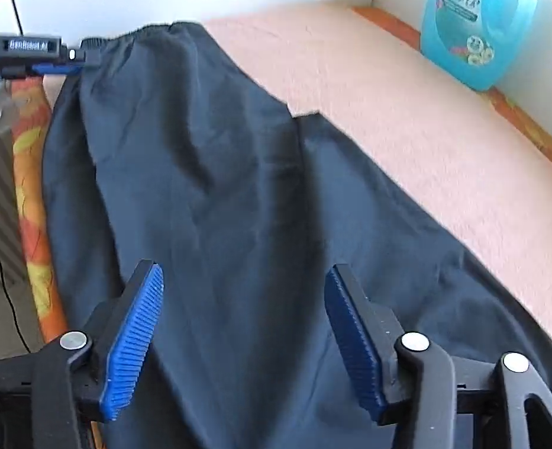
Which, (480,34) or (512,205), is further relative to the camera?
(480,34)

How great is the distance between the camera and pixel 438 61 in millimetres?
467

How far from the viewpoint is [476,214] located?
303 millimetres

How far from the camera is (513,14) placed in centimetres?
35.5

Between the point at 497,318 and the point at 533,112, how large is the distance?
41.7 cm

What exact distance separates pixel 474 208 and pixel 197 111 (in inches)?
10.56

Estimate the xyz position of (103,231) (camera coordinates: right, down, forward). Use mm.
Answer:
(-115, 7, 226)

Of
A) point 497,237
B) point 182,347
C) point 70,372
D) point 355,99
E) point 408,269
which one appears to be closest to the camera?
point 70,372

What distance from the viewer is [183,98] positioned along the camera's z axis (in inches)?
12.15

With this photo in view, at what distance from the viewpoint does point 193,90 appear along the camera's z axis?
0.312 metres

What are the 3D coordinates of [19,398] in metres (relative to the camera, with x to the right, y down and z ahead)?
(-0.053, 0.040, 0.058)

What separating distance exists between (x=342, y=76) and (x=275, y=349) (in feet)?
1.049

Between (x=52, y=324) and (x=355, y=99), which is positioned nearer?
(x=52, y=324)

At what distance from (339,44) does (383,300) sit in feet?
1.173

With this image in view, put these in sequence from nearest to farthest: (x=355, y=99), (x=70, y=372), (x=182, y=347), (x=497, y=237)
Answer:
1. (x=70, y=372)
2. (x=182, y=347)
3. (x=497, y=237)
4. (x=355, y=99)

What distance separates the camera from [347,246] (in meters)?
0.249

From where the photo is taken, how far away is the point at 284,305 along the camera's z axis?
0.220 m

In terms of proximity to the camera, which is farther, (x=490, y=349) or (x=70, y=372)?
(x=490, y=349)

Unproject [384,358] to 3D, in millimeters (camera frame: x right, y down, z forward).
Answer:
(24, 30, 74)

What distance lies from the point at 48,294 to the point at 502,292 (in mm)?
322

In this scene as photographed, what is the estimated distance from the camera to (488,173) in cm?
33.8

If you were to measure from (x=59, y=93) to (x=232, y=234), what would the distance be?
0.225m

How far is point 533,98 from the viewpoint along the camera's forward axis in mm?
450
